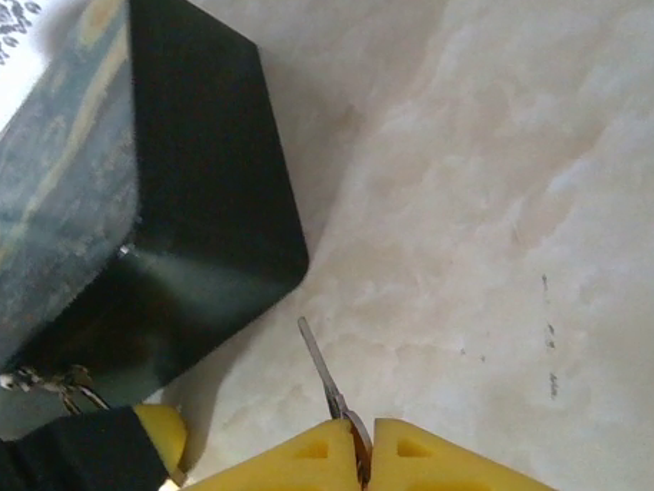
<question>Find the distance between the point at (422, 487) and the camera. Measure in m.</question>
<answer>0.071 metres.</answer>
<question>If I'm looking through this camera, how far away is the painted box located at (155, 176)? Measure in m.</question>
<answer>0.214 metres.</answer>
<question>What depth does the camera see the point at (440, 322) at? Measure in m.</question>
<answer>0.202 metres.</answer>
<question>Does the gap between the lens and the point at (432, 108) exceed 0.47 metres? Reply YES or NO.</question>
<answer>NO.</answer>
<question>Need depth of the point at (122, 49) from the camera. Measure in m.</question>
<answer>0.252 metres.</answer>
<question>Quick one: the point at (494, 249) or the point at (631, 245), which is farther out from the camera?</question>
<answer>The point at (494, 249).</answer>
